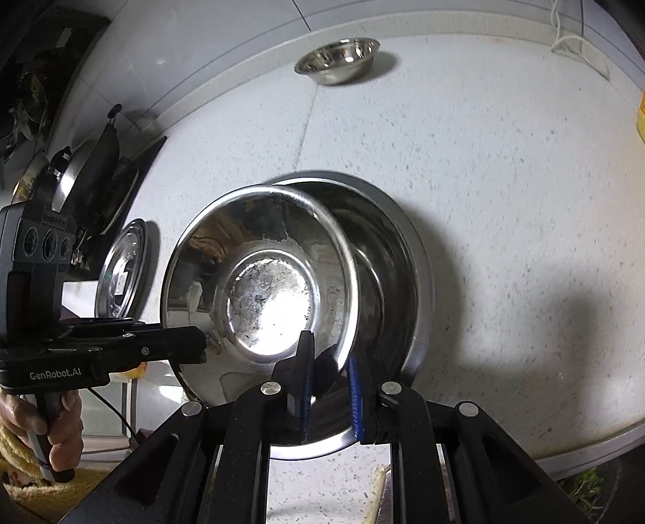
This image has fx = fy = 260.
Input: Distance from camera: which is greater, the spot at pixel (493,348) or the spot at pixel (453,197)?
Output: spot at pixel (453,197)
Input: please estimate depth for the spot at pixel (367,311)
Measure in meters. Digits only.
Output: 0.130
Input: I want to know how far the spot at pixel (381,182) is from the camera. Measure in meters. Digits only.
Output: 0.204
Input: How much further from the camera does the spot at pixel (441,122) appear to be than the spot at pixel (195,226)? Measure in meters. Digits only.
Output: 0.062
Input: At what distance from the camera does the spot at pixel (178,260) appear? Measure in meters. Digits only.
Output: 0.144
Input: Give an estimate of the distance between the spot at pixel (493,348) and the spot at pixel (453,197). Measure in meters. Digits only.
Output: 0.113
